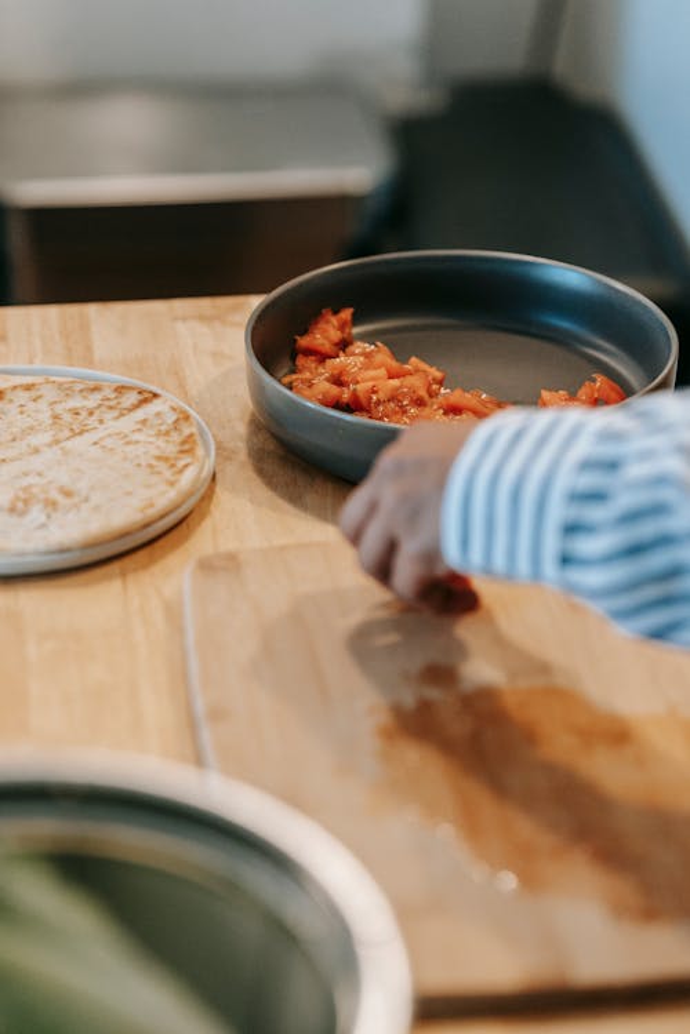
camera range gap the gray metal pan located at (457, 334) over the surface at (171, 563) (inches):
7.0
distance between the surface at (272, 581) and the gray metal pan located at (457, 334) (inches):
11.2
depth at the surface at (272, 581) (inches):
40.9
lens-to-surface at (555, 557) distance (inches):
36.1
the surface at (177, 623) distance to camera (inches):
40.7
